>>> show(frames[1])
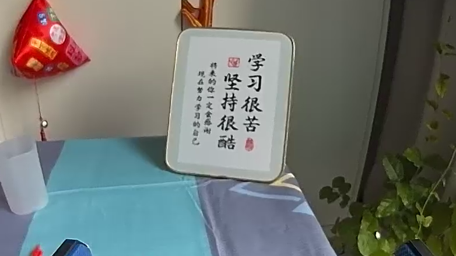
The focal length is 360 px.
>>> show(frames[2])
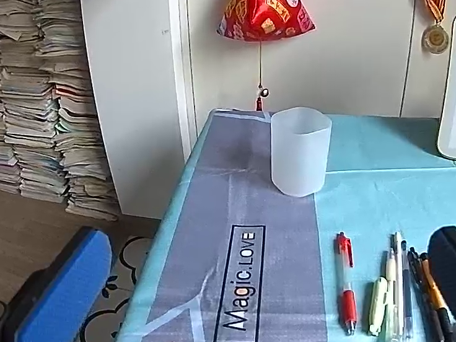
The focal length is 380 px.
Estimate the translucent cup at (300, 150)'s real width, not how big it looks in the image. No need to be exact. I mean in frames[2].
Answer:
7cm
